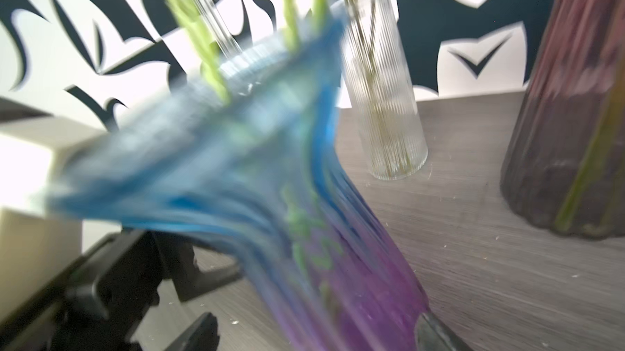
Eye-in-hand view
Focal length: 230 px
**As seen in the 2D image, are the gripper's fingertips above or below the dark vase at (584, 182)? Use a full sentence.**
The gripper's fingertips appear below the dark vase at (584, 182) in the 2D image.

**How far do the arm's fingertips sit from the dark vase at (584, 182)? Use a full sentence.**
The distance separating the dark vase at (584, 182) from the fingertips is 20.8 cm.

